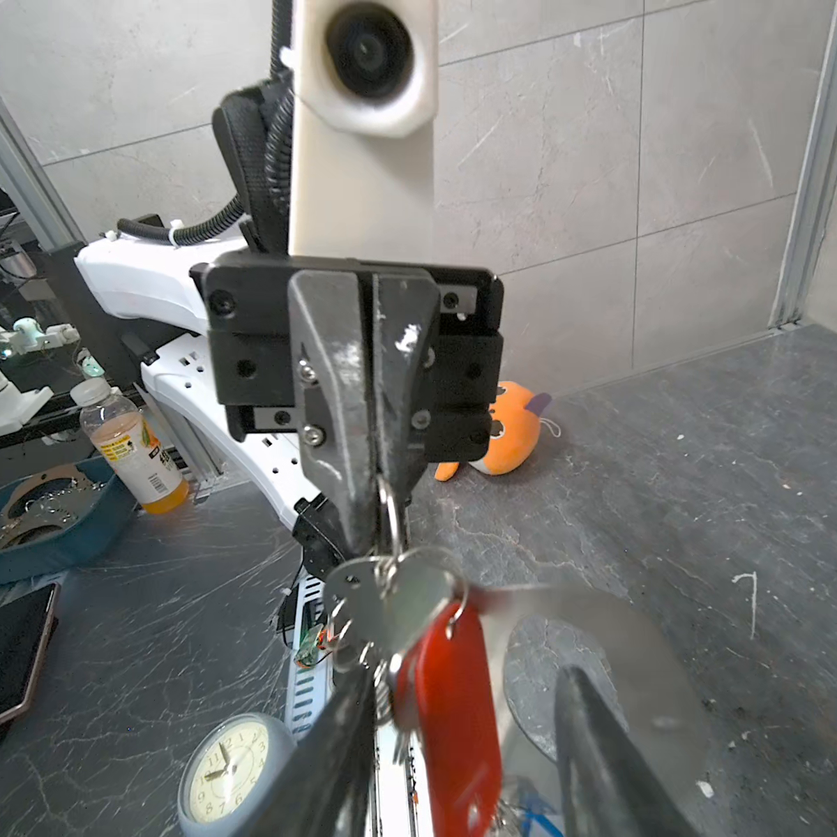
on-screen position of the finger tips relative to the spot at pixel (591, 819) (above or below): above
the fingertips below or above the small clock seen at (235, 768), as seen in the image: above
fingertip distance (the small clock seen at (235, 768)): 38.7cm
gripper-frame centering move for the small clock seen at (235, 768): left 17.7cm and down 30.8cm
